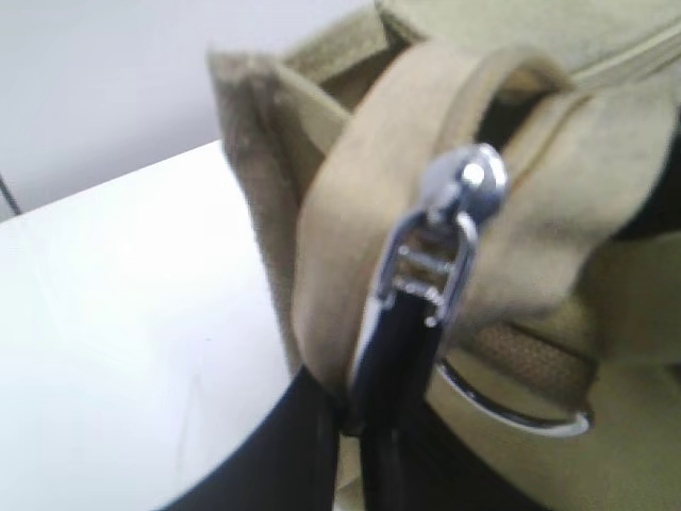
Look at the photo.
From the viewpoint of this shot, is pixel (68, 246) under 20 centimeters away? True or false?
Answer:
False.
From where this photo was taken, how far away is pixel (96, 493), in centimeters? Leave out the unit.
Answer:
23.7
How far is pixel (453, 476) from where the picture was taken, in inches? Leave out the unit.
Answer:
2.7
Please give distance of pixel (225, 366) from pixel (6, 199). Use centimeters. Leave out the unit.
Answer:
25.8
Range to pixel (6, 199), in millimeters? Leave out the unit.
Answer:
416
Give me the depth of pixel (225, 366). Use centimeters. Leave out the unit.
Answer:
29.0
